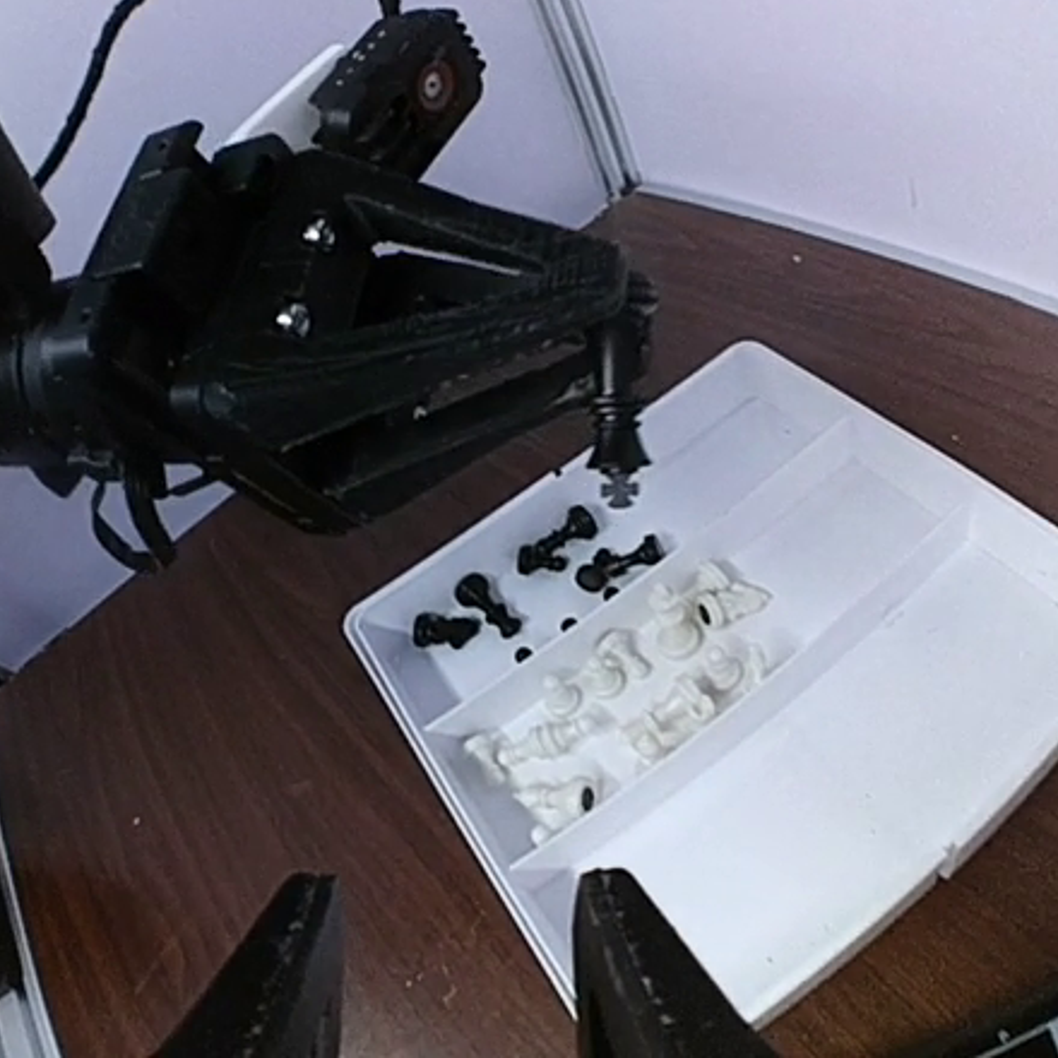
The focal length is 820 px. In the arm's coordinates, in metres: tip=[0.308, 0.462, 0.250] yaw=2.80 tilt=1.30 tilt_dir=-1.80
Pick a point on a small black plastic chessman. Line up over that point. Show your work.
Small black plastic chessman: pixel (472, 590)
Spot straight below the gripper: below the image
Offset right in the image ≈ -0.073 m
Offset up in the image ≈ 0.246 m
Image right, in the arm's axes = (cos(yaw), sin(yaw)) = (cos(2.80), sin(2.80)) = (-0.942, 0.335)
Image up, in the arm's axes = (-sin(yaw), cos(yaw)) = (-0.335, -0.942)
Move = offset right × image right + offset up × image up = -0.073 × (-0.942, 0.335) + 0.246 × (-0.335, -0.942) = (-0.014, -0.256) m
Goal = tip + move = (0.308, 0.462) + (-0.014, -0.256) = (0.294, 0.206) m
Length of the move = √((-0.014)² + (-0.256)²) = 0.256 m
Already lined up (within 0.02 m)? 0.256 ≥ 0.02, so no
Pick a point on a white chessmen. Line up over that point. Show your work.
White chessmen: pixel (676, 626)
Spot straight below the gripper: below the image
Offset right in the image ≈ 0.024 m
Offset up in the image ≈ 0.193 m
Image right, in the arm's axes = (cos(yaw), sin(yaw)) = (cos(2.80), sin(2.80)) = (-0.942, 0.335)
Image up, in the arm's axes = (-sin(yaw), cos(yaw)) = (-0.335, -0.942)
Move = offset right × image right + offset up × image up = 0.024 × (-0.942, 0.335) + 0.193 × (-0.335, -0.942) = (-0.087, -0.174) m
Goal = tip + move = (0.308, 0.462) + (-0.087, -0.174) = (0.221, 0.288) m
Length of the move = √((-0.087)² + (-0.174)²) = 0.195 m
Already lined up (within 0.02 m)? 0.195 ≥ 0.02, so no
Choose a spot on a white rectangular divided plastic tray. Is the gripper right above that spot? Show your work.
White rectangular divided plastic tray: pixel (943, 638)
Spot straight below the gripper: below the image
Offset right in the image ≈ 0.139 m
Offset up in the image ≈ 0.151 m
Image right, in the arm's axes = (cos(yaw), sin(yaw)) = (cos(2.80), sin(2.80)) = (-0.942, 0.335)
Image up, in the arm's axes = (-sin(yaw), cos(yaw)) = (-0.335, -0.942)
Move = offset right × image right + offset up × image up = 0.139 × (-0.942, 0.335) + 0.151 × (-0.335, -0.942) = (-0.182, -0.096) m
Goal = tip + move = (0.308, 0.462) + (-0.182, -0.096) = (0.126, 0.366) m
Length of the move = √((-0.182)² + (-0.096)²) = 0.206 m
Lined up (within 0.02 m)? 0.206 ≥ 0.02, so no
